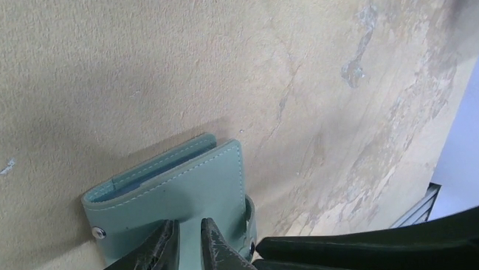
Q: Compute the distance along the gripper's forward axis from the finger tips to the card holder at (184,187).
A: About 1.2 centimeters.
